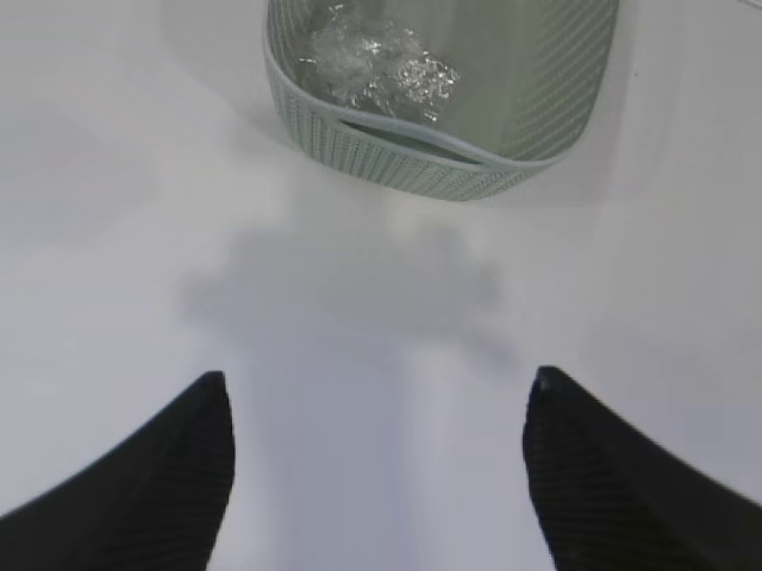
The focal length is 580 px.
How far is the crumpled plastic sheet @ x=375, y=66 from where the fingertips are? Roughly 23.4 centimeters.
